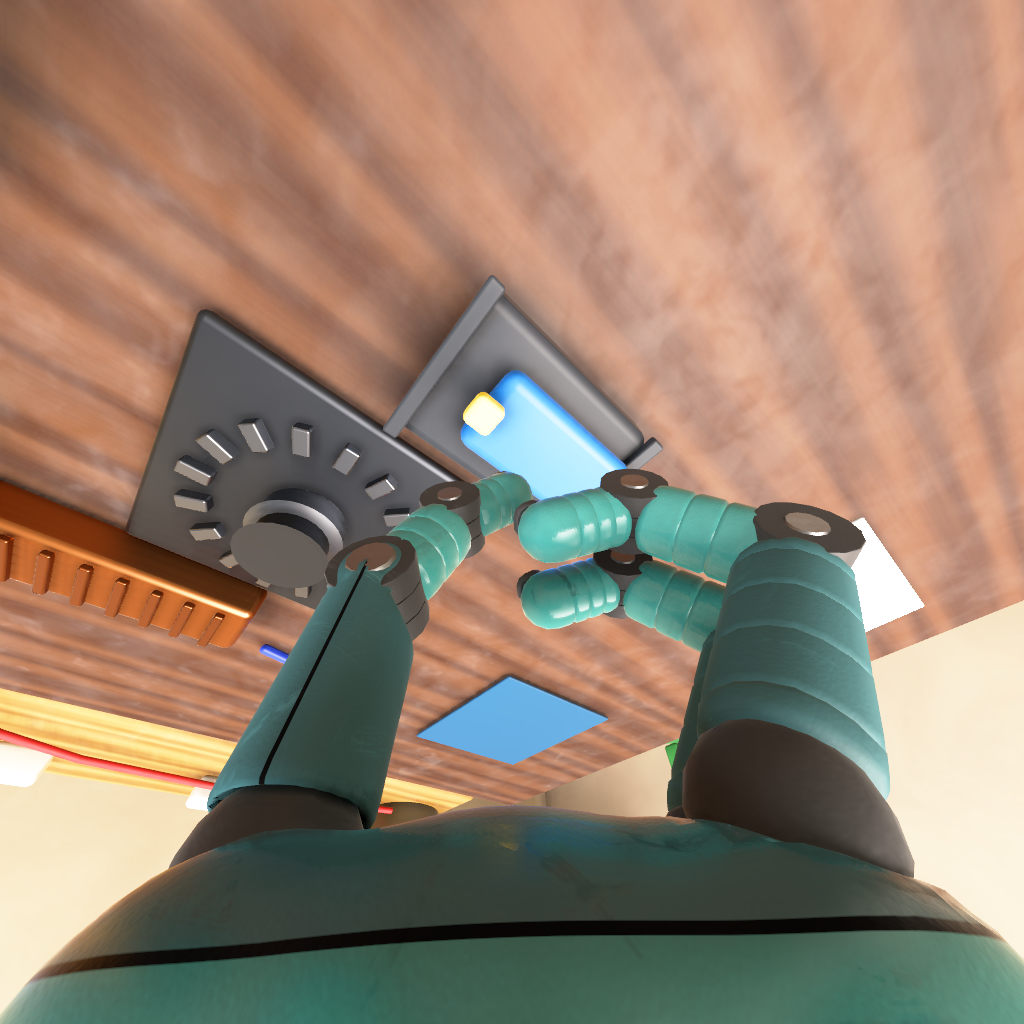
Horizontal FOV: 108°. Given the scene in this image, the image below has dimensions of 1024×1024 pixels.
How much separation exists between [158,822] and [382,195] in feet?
5.523

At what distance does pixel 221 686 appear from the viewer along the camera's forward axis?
473mm

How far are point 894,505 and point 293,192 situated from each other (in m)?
0.504

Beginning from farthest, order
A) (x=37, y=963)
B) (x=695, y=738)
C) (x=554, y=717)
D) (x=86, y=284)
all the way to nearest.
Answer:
(x=37, y=963)
(x=554, y=717)
(x=86, y=284)
(x=695, y=738)

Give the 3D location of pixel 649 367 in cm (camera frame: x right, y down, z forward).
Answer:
(9.3, -9.8, 24.8)

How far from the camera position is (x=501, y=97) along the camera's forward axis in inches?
6.74

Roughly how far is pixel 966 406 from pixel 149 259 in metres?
0.550

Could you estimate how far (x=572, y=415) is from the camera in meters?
0.233

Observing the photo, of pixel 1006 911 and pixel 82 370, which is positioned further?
pixel 1006 911

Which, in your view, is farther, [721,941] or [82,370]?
[82,370]

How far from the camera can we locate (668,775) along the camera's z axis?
1.654 metres

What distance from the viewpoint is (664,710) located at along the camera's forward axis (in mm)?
558

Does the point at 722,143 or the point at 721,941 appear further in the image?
the point at 722,143

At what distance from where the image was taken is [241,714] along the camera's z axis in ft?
1.704

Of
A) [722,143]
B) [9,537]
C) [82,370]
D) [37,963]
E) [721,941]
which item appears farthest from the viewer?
[37,963]

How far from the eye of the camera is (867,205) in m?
0.200

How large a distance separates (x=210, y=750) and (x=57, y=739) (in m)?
0.203

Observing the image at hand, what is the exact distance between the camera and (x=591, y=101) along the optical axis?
173mm

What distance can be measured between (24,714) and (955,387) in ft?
3.531

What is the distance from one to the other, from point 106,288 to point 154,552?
208mm

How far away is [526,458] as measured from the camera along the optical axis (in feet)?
0.738

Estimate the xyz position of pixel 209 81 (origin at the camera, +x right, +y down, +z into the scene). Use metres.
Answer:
(-0.137, -0.194, 0.165)

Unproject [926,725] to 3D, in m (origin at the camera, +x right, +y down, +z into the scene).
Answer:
(1.324, 0.682, 1.168)
